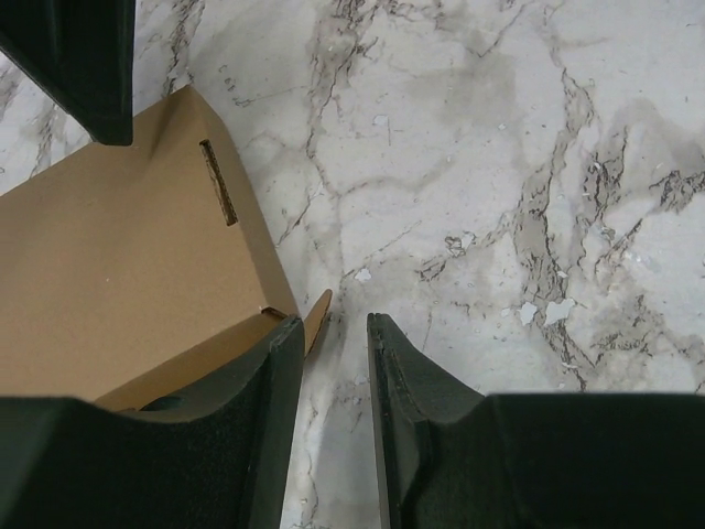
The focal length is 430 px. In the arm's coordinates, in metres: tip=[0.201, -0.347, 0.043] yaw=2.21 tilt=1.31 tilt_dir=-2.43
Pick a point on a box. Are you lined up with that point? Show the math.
Box: pixel (143, 278)
Spot straight below the gripper: (359, 345)
Gap right in the image ≈ -0.081 m
Gap up in the image ≈ 0.025 m
Image right, in the arm's axes = (cos(yaw), sin(yaw)) = (cos(2.21), sin(2.21)) = (-0.597, 0.803)
Image up, in the arm's axes = (-sin(yaw), cos(yaw)) = (-0.803, -0.597)
Move = gap right · image right + gap up · image up = -0.081 · (-0.597, 0.803) + 0.025 · (-0.803, -0.597) = (0.028, -0.080) m
New position = tip + move = (0.201, -0.347) + (0.028, -0.080) = (0.229, -0.427) m
Length of the move = √(0.028² + (-0.080)²) = 0.085 m
Lined up (within 0.02 m)? 0.085 ≥ 0.02, so no
